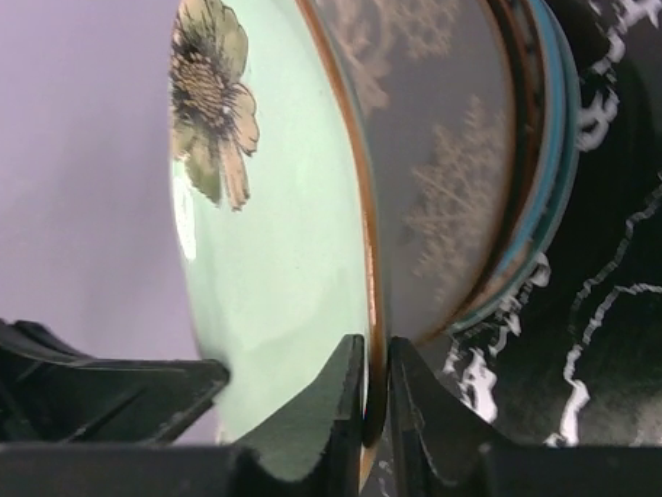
50 mm: is pixel (368,400) farther than that from the camera? Yes or no?
Yes

Say how far pixel (507,76) is from pixel (156,73). I need it in mm.
331 mm

Camera distance of pixel (156,73)? I need it in mm.
470 mm

How far away from the viewer does pixel (283,48) sit? I need it in mm.
167 mm

Relative to the camera, is pixel (507,76) farther off than pixel (163,432)? Yes or no?
No

Where along the depth axis is pixel (545,185), counting from the camera? I need it in mm.
234 mm

